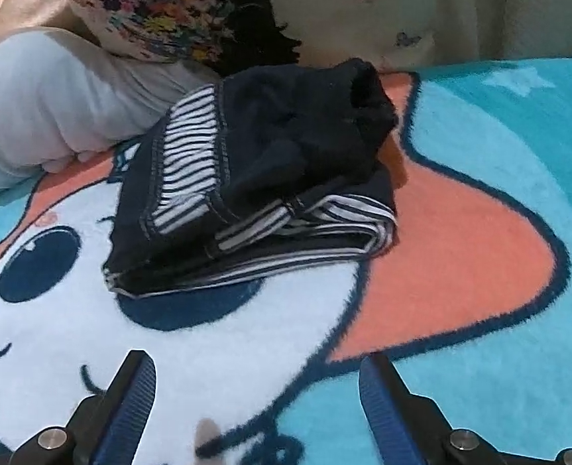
distance camera the spot at column 466, row 115 around 26.1 centimetres
What is the true 3D distance from the spot at column 502, row 217 to the spot at column 158, row 461? around 20.2 centimetres
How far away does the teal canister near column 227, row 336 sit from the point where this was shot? not in view
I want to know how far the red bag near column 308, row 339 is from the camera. not in frame
